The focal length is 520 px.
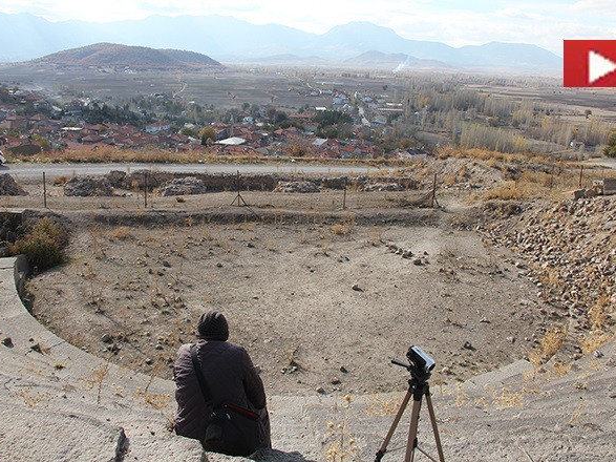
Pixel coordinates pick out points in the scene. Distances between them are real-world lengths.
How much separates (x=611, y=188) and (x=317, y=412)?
13.0 meters

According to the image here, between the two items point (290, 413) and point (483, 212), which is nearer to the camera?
point (290, 413)

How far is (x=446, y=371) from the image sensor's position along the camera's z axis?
327 inches

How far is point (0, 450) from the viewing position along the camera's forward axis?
3635 mm

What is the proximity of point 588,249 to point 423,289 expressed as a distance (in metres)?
4.42

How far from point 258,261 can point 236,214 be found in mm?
3111

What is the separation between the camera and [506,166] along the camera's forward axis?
868 inches

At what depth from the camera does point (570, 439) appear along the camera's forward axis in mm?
4900

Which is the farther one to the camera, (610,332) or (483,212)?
(483,212)

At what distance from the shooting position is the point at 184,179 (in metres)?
19.7

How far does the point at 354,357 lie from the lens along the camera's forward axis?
342 inches

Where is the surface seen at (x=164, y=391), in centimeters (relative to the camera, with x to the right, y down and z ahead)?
(-195, 217, 703)

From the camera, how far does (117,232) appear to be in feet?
43.8

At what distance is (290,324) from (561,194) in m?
11.4

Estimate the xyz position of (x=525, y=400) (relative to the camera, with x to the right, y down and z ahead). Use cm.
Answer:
(256, 200, 619)

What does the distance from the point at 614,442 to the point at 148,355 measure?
6.47m

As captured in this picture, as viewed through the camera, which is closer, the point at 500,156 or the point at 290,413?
the point at 290,413

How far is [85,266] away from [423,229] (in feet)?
30.4

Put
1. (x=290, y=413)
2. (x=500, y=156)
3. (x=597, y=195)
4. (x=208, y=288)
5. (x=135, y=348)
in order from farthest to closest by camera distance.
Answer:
1. (x=500, y=156)
2. (x=597, y=195)
3. (x=208, y=288)
4. (x=135, y=348)
5. (x=290, y=413)

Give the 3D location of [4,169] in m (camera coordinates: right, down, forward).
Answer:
(-12.55, -2.54, 21.32)

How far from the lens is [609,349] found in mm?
8047

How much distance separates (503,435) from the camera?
5053mm

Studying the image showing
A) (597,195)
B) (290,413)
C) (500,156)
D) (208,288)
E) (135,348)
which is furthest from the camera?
(500,156)
